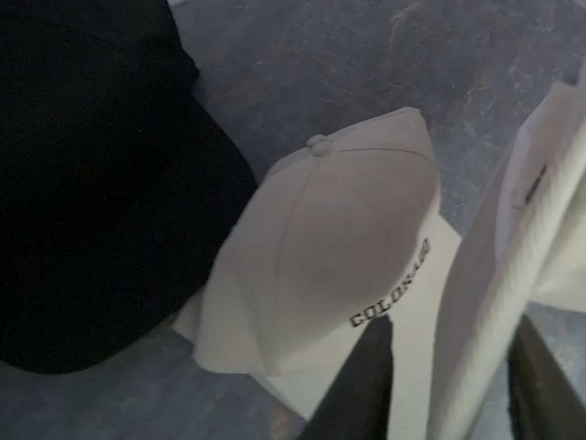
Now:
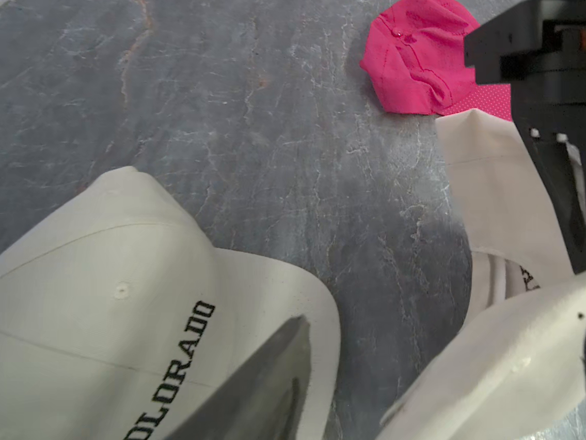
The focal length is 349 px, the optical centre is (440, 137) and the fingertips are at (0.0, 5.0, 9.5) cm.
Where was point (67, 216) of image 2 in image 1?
[387, 127]
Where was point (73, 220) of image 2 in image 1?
[391, 132]
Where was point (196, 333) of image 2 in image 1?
[420, 261]
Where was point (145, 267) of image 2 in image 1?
[424, 194]
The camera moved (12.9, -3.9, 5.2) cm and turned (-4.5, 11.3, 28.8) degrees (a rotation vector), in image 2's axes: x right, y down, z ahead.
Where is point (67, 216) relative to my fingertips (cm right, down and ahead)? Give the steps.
In image 1: (387, 127)
Lens distortion: small
Without the rotation = (387, 127) rotated by (4.5, -11.3, -28.8) degrees = (311, 145)
Parallax in x = 311 - 67 = 244 px
Pixels from centre = 311 - 440 = -129 px
Depth = (focal length * move right - pixels from centre * move ahead) / parallax = (349 * 12.9 - (-129) * 5.2) / 244 = (4502.1 - (-670.8)) / 244 = 5172.9 / 244 = 21.2 cm
Right of the camera ~ -22.8 cm
Down from the camera ~ 4.5 cm
From the fingertips = (right, down, depth) - fingertips = (-22.8, 4.5, 21.2) - (0.0, 5.0, 9.5) = (-22.8, -0.5, 11.7) cm
Would the fingertips close on that exact spot? no
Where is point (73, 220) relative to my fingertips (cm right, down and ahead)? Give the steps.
In image 1: (391, 132)
Lens distortion: small
Without the rotation = (391, 132) rotated by (4.5, -11.3, -28.8) degrees = (318, 148)
Parallax in x = 318 - 73 = 245 px
Pixels from centre = 318 - 440 = -122 px
Depth = (focal length * move right - pixels from centre * move ahead) / parallax = (349 * 12.9 - (-122) * 5.2) / 245 = (4502.1 - (-634.4)) / 245 = 5136.5 / 245 = 21.0 cm
Right of the camera ~ -22.2 cm
Down from the camera ~ 4.6 cm
From the fingertips = (right, down, depth) - fingertips = (-22.2, 4.6, 21.0) - (0.0, 5.0, 9.5) = (-22.2, -0.4, 11.5) cm
Would the fingertips close on that exact spot? no
